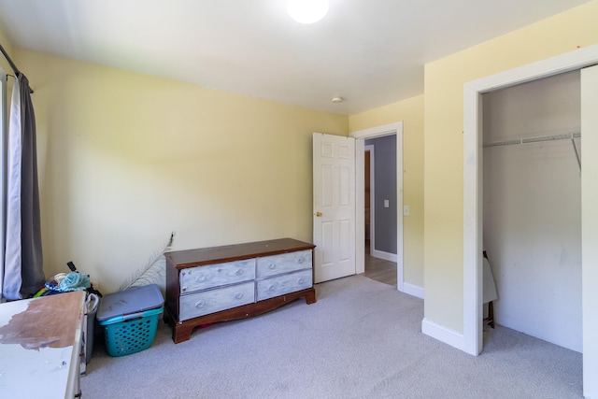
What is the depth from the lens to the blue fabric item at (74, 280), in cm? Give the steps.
Edge pixels: (58, 285), (91, 282)
Actual size parallel to the image plane: about 24.5 cm
Size in pixels = sqrt((91 - 58)^2 + (285 - 282)^2) = 33 px
Focal length: about 280 px
Distance from the camera = focal length * actual size / size in pixels = 280 * 24.5 / 33 = 207.9 cm
